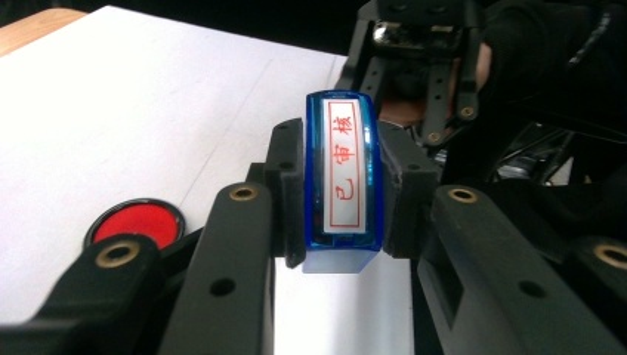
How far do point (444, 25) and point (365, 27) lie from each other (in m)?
0.04

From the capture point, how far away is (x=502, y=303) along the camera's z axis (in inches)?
1.98

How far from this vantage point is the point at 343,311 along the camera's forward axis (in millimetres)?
228

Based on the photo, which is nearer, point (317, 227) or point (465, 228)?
point (465, 228)

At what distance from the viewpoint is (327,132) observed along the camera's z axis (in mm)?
101

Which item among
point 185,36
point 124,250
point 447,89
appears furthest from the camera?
point 185,36

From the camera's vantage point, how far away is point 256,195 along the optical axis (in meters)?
0.08

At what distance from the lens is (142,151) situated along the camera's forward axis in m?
0.31

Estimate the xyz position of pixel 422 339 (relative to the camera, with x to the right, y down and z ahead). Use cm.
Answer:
(7.6, 11.3, 22.3)

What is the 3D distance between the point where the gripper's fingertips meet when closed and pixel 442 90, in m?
0.11

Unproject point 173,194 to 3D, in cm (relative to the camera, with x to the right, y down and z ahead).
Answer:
(-12.2, 1.5, 28.0)

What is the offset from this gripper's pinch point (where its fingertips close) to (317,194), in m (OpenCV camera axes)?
(-0.004, 0.010, -0.012)

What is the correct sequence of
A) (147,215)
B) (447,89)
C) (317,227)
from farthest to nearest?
1. (147,215)
2. (447,89)
3. (317,227)

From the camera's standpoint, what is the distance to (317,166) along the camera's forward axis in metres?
0.10

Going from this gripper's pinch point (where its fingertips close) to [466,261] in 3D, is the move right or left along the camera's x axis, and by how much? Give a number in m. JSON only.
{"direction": "right", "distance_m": 0.025}

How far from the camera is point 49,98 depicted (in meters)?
0.35

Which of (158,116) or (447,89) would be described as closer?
(447,89)

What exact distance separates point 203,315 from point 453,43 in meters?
0.19

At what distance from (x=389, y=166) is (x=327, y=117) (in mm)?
26

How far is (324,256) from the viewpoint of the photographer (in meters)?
0.10

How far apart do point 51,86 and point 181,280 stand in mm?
417

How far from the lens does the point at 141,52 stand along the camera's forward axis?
0.44 metres

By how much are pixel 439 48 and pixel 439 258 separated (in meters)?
0.15

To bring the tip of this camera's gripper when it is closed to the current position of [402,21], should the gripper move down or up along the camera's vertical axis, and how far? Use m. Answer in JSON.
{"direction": "up", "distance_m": 0.084}

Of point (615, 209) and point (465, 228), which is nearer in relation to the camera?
point (465, 228)

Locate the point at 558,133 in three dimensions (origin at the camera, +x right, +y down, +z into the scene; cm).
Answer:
(57.6, -10.3, 74.9)

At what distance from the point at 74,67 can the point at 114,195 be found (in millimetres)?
237
